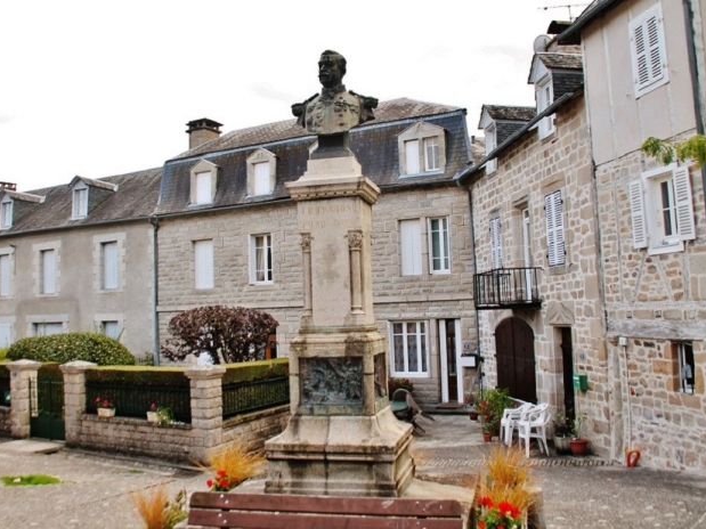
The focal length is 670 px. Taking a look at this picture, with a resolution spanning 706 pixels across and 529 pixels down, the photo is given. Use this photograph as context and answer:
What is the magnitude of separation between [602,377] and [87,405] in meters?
8.63

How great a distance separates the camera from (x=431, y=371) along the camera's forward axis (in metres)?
15.7

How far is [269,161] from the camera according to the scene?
17943mm

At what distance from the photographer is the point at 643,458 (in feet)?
30.2

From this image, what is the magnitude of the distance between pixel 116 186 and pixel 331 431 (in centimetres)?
1881

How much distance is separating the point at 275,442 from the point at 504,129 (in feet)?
33.8

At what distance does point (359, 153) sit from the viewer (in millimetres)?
17257

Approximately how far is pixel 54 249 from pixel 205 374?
1418 centimetres

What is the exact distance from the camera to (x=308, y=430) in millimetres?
5888

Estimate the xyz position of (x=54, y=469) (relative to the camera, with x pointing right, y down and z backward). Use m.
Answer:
(-4.48, 3.07, -9.89)

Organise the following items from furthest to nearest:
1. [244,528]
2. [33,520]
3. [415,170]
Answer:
[415,170] > [33,520] > [244,528]

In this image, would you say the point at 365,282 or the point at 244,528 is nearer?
the point at 244,528

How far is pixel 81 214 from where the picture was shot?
848 inches

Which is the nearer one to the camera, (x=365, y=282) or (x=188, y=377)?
(x=365, y=282)

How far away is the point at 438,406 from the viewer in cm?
1537

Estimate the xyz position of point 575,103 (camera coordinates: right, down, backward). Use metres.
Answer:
(3.51, -2.55, -10.58)

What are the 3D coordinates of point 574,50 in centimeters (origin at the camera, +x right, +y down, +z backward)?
(470, -455, -1426)

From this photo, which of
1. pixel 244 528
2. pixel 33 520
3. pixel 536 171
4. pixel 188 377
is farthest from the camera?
pixel 536 171

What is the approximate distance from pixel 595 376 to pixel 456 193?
6.68 m

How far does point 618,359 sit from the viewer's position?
973 centimetres

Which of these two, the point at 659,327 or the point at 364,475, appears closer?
the point at 364,475

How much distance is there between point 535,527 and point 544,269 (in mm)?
7225

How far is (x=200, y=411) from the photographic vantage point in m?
10.0
